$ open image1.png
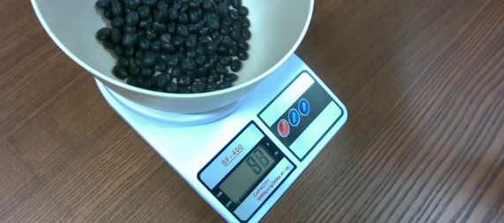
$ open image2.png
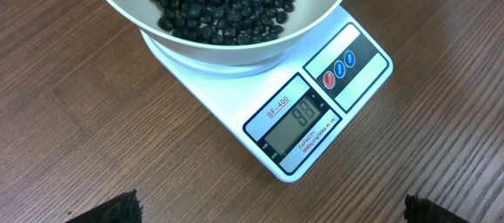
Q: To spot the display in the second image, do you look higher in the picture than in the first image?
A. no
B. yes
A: B
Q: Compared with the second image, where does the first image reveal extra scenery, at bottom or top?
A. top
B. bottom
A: A
